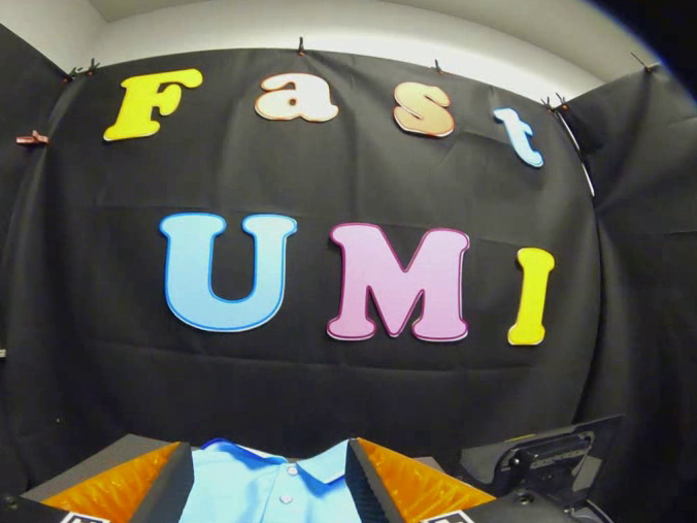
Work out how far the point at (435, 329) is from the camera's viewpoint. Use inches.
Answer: 32.1 in
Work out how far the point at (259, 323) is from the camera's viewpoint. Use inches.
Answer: 29.2 in
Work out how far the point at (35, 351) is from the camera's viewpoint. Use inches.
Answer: 21.4 in
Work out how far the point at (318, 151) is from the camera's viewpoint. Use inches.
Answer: 33.2 in
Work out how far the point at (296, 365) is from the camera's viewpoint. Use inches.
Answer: 29.1 in
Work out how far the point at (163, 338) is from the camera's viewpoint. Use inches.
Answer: 26.9 in
